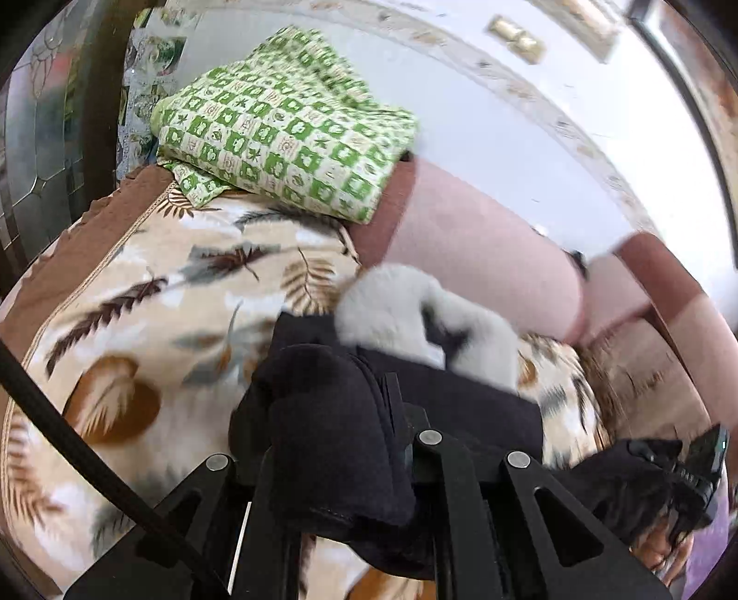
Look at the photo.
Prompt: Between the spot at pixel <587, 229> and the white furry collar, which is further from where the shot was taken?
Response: The spot at pixel <587, 229> is deeper.

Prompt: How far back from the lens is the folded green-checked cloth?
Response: Estimated at 41.4 cm.

